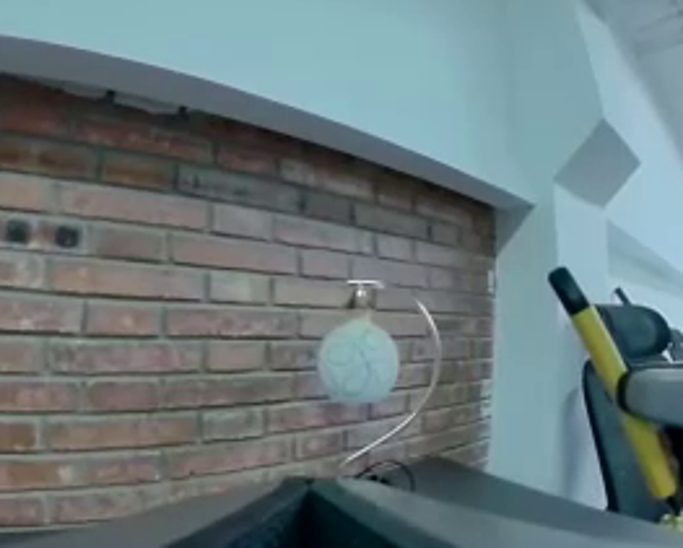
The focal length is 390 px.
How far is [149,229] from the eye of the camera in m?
0.569

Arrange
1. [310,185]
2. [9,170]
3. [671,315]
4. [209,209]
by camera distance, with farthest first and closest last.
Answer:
[671,315], [310,185], [209,209], [9,170]

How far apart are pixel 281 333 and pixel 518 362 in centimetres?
69.6

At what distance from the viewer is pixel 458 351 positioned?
0.989m

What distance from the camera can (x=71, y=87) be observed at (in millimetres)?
490

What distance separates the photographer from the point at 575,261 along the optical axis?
1.027 m

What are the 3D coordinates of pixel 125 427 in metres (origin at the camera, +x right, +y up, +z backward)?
(-0.326, -0.233, -0.521)

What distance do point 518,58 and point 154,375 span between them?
1.266m

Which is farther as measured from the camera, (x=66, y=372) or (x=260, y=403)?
(x=260, y=403)

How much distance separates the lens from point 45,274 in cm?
47.3

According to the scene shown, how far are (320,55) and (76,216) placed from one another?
1.552ft

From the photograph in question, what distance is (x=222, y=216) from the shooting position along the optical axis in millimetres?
644

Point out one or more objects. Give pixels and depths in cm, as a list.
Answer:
- utility knife [621, 390]: 18.3 cm

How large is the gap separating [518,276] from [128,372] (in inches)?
38.53

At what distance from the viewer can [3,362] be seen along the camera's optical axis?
428mm

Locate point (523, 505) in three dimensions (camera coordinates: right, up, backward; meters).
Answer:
(0.349, -0.433, -0.644)

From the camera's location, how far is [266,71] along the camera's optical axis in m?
0.557

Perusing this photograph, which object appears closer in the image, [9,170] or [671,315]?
[9,170]
